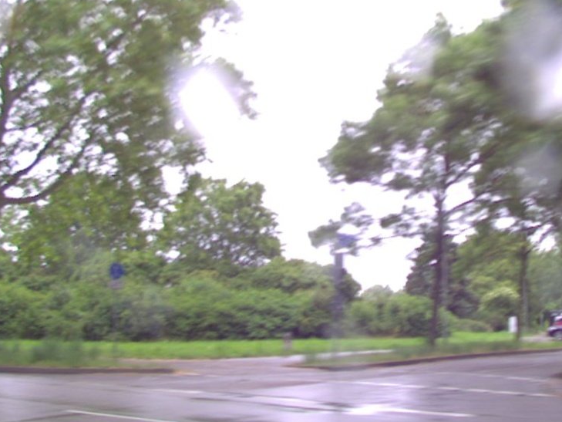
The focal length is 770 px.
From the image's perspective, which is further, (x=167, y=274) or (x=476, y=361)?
(x=167, y=274)

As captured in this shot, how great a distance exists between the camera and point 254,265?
189 feet

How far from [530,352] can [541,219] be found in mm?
5576

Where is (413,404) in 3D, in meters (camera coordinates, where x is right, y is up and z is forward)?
(2.15, -3.05, 12.14)

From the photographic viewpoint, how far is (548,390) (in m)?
14.4

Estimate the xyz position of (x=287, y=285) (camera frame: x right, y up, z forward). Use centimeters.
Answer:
(47, -470, 4968)

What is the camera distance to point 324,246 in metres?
29.8

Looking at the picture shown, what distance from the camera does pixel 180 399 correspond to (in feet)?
45.6

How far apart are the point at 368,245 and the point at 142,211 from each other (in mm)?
8020

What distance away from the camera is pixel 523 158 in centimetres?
2289

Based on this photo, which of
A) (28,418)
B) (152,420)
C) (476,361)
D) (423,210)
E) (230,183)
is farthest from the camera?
(230,183)

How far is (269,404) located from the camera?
12639 millimetres

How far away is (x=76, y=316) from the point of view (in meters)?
42.0

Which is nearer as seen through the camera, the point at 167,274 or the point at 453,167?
the point at 453,167

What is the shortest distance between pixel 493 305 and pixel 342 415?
164 ft

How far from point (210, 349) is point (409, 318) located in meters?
14.5

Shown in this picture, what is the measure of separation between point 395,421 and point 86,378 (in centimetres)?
1091

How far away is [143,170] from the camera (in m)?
21.9

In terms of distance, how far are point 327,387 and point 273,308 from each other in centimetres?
2501

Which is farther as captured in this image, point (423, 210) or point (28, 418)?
point (423, 210)

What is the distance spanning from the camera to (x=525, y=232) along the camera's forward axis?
1312 inches

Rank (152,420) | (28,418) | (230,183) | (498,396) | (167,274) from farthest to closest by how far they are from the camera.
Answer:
(230,183) → (167,274) → (498,396) → (28,418) → (152,420)

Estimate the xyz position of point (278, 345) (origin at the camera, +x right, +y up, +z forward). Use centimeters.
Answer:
(-9, -607, 3561)
